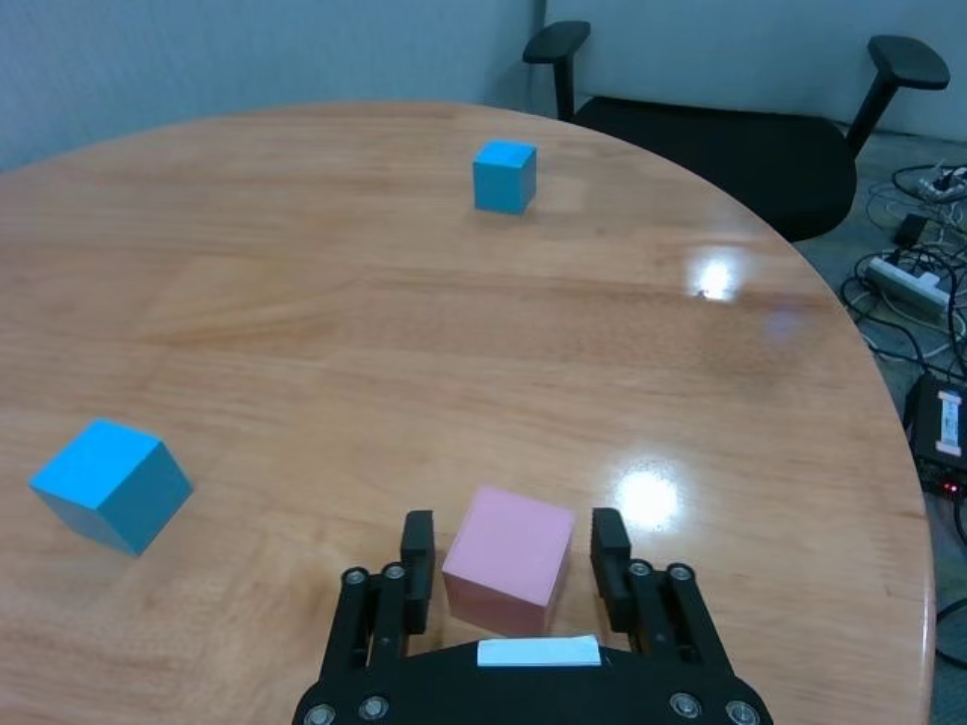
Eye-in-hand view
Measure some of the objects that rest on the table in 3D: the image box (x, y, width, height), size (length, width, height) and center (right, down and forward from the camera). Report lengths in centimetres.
pink cube: [443, 486, 131, 150], [3.0, 3.0, 3.3], [0.9, 6.2, 17.4] cm
blue cube: [32, 420, 160, 136], [3.1, 3.1, 3.1], [-12.6, 4.5, 20.2] cm

